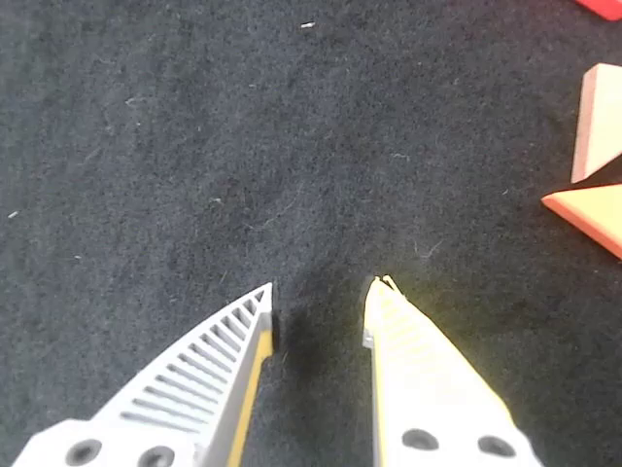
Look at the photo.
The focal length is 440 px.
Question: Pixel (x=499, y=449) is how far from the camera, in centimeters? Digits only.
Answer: 7.3

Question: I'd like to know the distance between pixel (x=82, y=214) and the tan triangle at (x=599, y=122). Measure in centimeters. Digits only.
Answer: 16.0

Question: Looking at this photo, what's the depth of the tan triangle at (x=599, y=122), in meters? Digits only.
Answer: 0.128

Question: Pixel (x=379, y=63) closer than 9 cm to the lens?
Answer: No

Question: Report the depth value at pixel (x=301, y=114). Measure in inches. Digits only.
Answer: 5.5

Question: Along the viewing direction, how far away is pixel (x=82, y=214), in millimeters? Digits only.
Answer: 144

